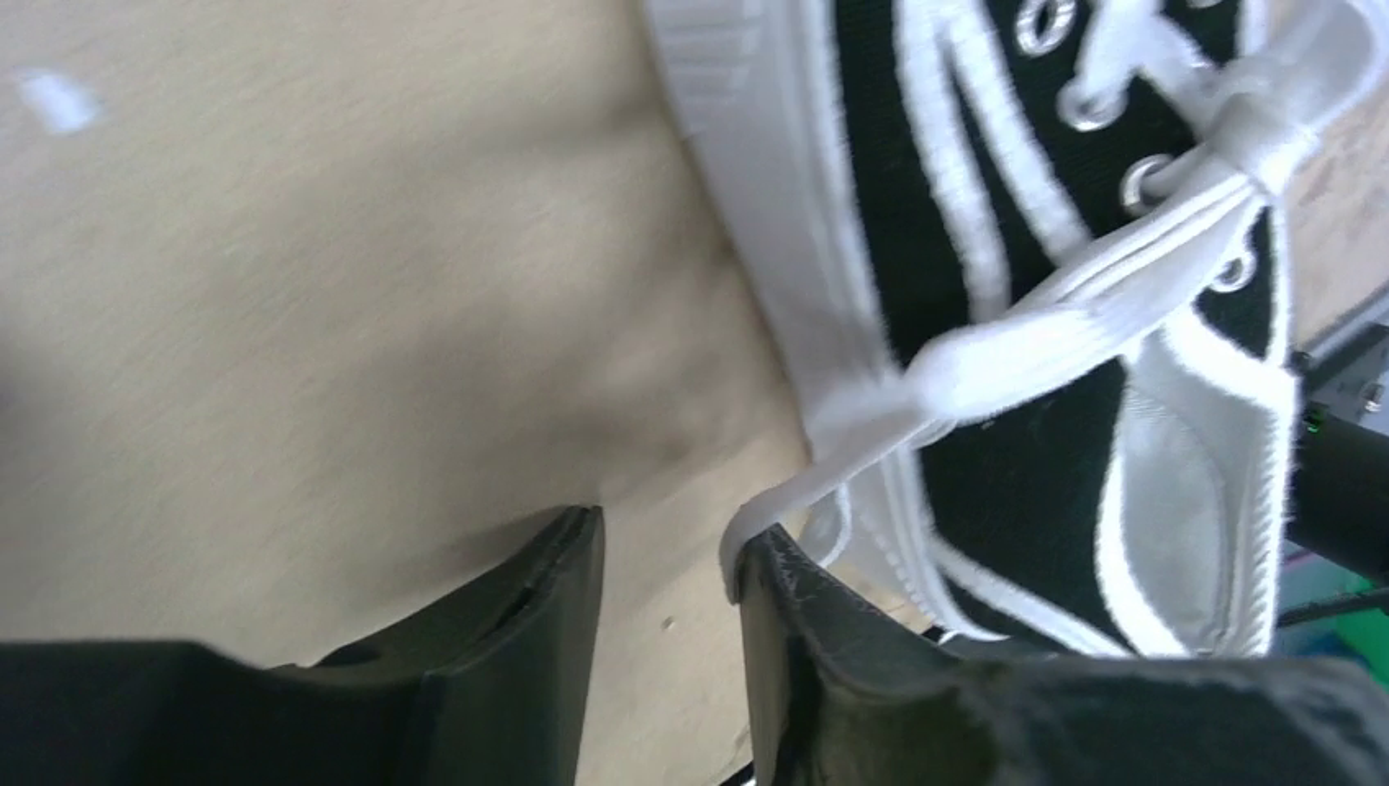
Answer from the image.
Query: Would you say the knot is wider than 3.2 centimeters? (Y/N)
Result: N
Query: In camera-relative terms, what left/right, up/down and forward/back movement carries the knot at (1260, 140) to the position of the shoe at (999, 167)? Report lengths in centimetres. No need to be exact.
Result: Left by 4 centimeters, down by 0 centimeters, forward by 0 centimeters
